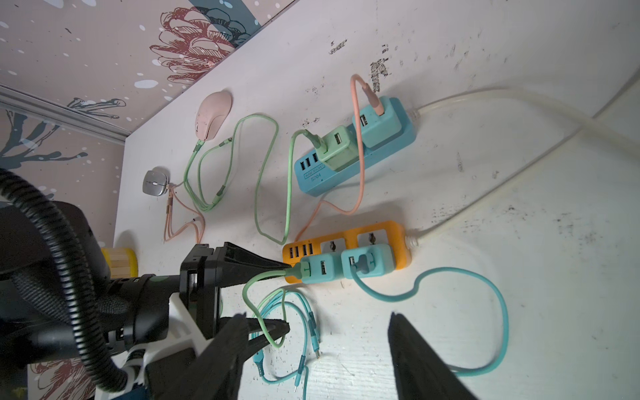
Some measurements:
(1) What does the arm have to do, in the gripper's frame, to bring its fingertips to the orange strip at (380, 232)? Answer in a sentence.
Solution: Go 67 millimetres to the right, 54 millimetres down and 142 millimetres forward.
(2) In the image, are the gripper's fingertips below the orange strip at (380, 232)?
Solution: Yes.
